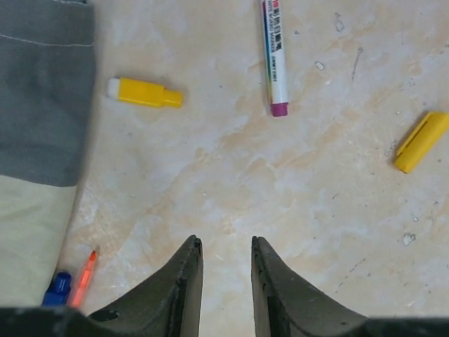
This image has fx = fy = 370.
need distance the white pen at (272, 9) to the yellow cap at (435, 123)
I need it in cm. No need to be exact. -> 12
